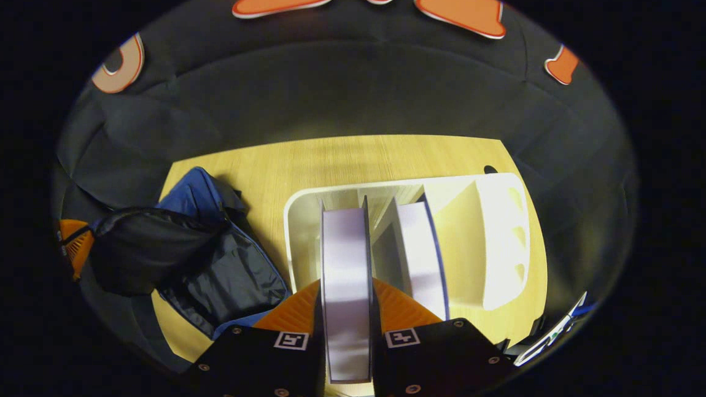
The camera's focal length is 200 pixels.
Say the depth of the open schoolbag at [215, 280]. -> approx. 26.6 centimetres
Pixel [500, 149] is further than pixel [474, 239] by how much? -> approx. 29.2 centimetres
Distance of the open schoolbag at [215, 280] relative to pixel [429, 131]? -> approx. 65.1 centimetres
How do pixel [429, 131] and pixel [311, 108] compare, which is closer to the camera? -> pixel [311, 108]
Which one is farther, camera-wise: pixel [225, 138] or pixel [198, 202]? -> pixel [225, 138]
